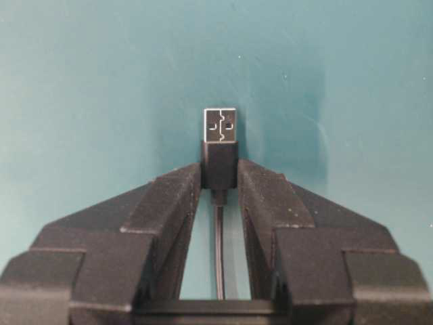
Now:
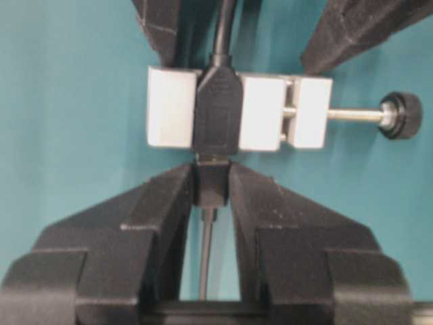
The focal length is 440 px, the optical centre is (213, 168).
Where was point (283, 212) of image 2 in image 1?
on the gripper
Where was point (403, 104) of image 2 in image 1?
out of view
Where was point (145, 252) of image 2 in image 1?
on the gripper
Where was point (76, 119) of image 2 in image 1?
out of view
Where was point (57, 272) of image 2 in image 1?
on the gripper
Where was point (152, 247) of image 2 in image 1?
on the gripper
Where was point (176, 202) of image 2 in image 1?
on the gripper
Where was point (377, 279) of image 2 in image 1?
on the gripper
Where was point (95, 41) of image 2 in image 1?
out of view
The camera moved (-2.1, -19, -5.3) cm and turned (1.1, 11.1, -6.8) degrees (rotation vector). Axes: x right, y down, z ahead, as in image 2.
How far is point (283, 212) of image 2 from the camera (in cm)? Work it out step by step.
Match in image 1: it moves with the camera, so can't triangulate
Estimated depth ≈ 9.8 cm
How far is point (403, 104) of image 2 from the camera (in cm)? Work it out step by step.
Match in image 1: out of view, so can't triangulate
Estimated depth ≈ 18.4 cm
